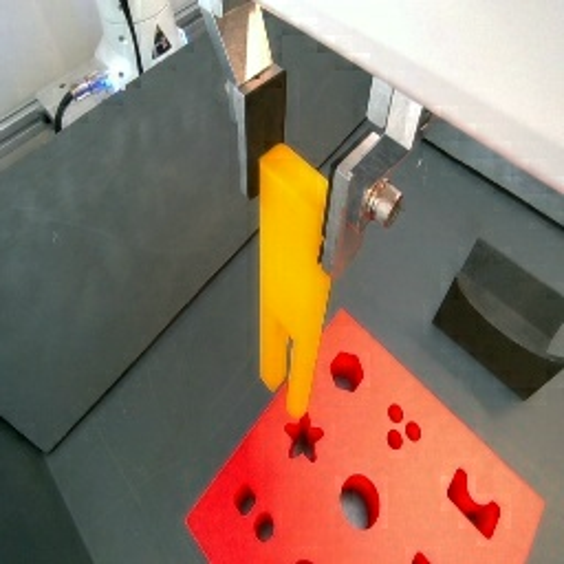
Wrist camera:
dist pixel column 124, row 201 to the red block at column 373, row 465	34.4 cm.
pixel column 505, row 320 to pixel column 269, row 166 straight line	41.7 cm.
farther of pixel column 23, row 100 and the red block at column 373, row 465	Pixel column 23, row 100.
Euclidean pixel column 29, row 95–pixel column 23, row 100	1.5 cm.
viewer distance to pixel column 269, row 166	15.2 cm.
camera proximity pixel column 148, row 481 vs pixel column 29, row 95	Pixel column 148, row 481.
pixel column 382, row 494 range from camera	31.1 cm.
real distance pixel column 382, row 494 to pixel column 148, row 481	24.0 cm.
